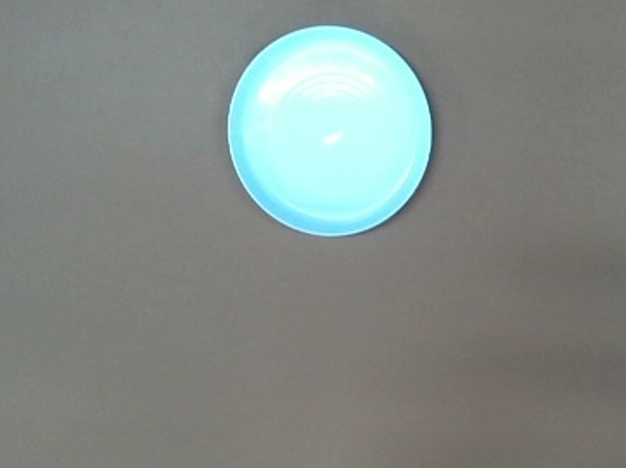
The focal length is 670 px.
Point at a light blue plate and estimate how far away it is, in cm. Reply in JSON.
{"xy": [330, 115], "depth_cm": 61.0}
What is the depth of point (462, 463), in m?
0.690
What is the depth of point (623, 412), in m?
0.674
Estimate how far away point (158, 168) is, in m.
0.631
